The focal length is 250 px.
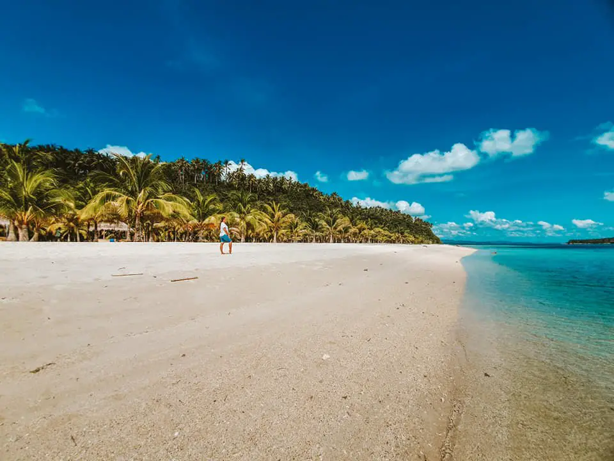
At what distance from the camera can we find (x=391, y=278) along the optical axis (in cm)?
889

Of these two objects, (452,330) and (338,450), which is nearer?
(338,450)

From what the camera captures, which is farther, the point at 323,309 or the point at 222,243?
the point at 222,243

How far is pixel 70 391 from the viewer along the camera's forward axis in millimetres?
2205

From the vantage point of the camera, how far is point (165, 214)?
20719 mm

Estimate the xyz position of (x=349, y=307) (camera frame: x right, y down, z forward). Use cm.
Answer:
(87, 156, 514)

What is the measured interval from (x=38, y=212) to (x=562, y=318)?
2792 cm

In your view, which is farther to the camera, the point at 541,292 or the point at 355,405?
the point at 541,292

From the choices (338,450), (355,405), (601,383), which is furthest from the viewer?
(601,383)

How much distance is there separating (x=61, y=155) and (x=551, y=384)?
3615 inches

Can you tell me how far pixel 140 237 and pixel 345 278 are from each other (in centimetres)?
1993

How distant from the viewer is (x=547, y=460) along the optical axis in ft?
5.93

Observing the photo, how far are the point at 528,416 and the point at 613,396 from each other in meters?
1.29

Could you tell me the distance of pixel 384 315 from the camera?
4.74m

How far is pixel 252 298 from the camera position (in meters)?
5.41

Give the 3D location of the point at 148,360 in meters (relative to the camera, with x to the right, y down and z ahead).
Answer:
(-1.77, 1.44, 2.80)

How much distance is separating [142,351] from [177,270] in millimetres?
5051

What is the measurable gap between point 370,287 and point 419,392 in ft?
15.6

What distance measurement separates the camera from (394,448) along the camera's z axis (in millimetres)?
1800

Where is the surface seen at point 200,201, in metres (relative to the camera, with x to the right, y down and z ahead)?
(-13.25, -3.62, 31.36)

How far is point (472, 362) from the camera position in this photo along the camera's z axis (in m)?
3.20

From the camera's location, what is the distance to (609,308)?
6.34 meters

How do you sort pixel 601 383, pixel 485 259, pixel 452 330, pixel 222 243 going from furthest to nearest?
1. pixel 485 259
2. pixel 222 243
3. pixel 452 330
4. pixel 601 383
